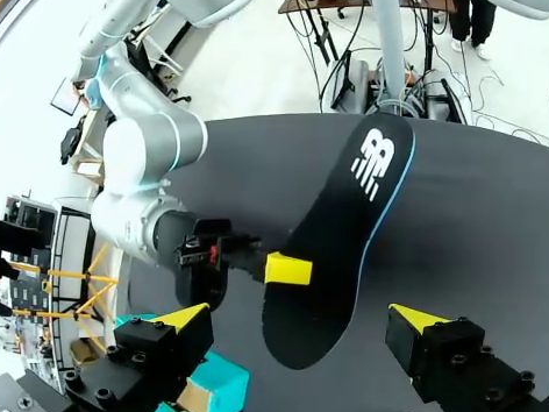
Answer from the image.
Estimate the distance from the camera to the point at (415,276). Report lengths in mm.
413 mm
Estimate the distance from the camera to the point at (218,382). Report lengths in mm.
429 mm
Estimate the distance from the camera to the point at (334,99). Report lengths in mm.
1053 mm
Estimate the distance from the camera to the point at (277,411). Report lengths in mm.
452 mm
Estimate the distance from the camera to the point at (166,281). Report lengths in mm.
707 mm
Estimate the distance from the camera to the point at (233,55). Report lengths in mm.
2218 mm
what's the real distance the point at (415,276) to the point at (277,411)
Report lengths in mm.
466 mm
